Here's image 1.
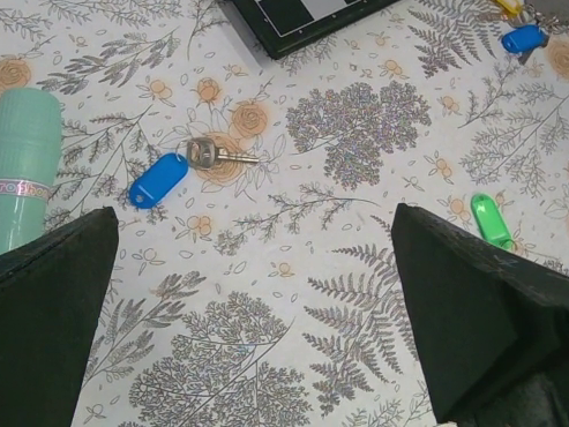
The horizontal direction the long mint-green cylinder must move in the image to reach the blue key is right.
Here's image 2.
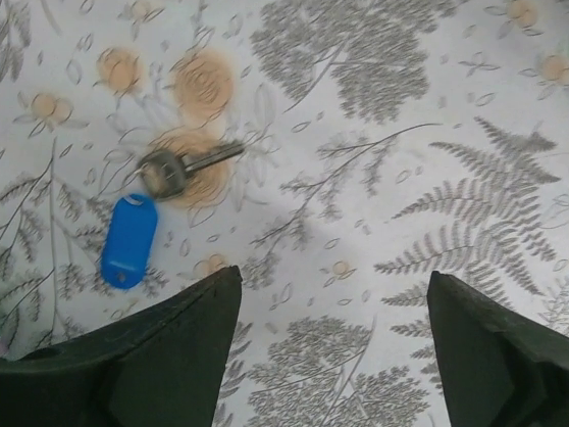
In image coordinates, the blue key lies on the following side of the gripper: left.
